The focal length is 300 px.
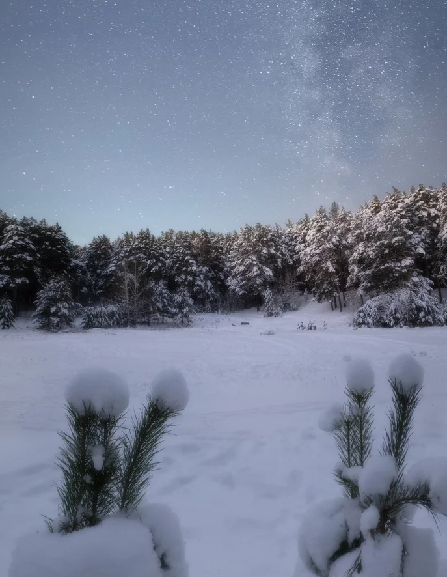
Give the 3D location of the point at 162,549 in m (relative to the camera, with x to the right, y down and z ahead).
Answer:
(-0.15, 0.63, 0.73)

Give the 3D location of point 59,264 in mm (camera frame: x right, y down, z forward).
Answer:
(-14936, -2235, 27429)

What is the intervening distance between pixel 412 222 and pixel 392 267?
26.3 feet

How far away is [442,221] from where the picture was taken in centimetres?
2489

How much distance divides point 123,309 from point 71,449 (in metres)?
25.3

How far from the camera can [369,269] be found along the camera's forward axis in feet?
71.8

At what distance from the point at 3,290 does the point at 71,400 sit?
1172 inches

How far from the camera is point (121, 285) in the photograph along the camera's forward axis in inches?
1082

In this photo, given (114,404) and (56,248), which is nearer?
(114,404)

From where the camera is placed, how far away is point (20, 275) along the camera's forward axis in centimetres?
2456

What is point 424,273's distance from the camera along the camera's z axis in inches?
1133

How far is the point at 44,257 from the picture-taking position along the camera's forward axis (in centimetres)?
2627

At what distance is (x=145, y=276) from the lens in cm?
3025

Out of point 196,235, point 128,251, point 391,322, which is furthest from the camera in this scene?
point 196,235

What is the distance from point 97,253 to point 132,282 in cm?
1019

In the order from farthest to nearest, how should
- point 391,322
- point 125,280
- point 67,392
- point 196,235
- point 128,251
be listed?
point 196,235 > point 128,251 > point 125,280 > point 391,322 > point 67,392

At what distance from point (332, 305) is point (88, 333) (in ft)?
69.1

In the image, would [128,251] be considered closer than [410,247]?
No

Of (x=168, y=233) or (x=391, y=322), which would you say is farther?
(x=168, y=233)

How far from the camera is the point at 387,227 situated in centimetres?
2081

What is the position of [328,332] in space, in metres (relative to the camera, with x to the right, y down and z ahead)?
(5.93, 2.46, 17.04)

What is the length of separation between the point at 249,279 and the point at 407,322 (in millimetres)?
17865

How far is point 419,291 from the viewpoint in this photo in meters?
18.5
